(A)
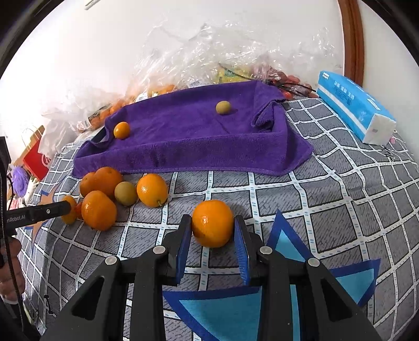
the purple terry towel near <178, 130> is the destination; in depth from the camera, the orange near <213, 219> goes farther
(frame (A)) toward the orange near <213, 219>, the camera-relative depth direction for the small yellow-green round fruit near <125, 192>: closer
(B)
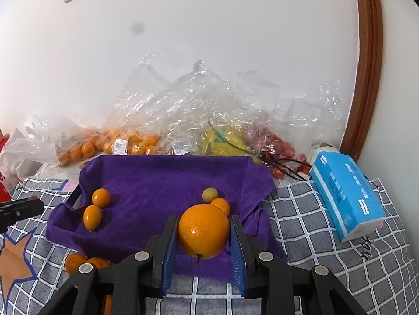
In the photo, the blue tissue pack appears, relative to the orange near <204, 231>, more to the right.
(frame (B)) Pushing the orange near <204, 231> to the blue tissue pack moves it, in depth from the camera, farther
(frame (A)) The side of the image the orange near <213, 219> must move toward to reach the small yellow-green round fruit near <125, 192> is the left.
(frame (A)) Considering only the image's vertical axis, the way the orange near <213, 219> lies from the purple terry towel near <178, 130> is down.
